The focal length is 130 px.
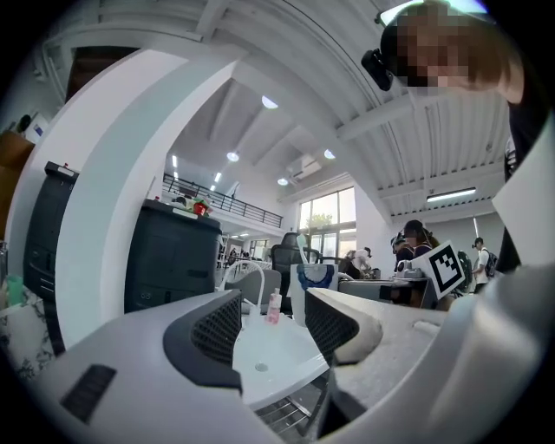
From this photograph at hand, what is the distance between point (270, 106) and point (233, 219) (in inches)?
196.52

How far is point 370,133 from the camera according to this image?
4.695ft

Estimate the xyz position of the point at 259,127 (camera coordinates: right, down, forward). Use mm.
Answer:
(-694, -3791, 4514)

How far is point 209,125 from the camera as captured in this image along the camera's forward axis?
444.8cm

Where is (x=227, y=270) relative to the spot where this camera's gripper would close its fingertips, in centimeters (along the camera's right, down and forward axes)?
(-25.3, 18.5, 49.4)

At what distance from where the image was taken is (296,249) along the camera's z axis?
134.7cm

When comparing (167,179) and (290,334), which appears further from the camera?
(167,179)

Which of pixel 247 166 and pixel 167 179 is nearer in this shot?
pixel 167 179

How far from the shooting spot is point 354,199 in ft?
16.56

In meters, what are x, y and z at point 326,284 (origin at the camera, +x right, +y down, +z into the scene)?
(0.070, 0.087, 0.170)

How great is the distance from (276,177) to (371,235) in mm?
5532

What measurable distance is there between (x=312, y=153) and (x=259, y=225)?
4.49 metres

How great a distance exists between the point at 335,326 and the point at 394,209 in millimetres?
4868

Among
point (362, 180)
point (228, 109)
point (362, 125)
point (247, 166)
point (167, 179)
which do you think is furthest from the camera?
point (247, 166)

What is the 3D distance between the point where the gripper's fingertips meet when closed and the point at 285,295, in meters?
1.35

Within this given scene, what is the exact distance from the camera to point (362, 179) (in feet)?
6.93

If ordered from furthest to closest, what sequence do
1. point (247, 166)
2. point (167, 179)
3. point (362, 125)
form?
point (247, 166) > point (167, 179) > point (362, 125)

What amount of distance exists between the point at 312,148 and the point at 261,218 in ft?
14.36

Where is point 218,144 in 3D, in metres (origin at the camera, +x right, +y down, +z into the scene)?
(-2.799, -3.792, 5.443)

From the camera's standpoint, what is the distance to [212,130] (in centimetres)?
470.5

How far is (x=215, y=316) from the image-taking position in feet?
0.20

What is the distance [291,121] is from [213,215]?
5.13 metres

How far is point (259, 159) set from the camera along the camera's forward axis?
6.22 metres

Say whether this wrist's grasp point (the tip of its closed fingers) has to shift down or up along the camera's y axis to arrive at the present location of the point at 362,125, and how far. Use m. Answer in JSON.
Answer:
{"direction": "up", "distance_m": 1.248}

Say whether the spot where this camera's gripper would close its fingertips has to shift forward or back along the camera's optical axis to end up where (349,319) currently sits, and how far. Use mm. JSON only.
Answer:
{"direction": "back", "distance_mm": 59}

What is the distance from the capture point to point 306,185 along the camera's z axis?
648.1 centimetres

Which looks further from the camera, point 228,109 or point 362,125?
point 228,109
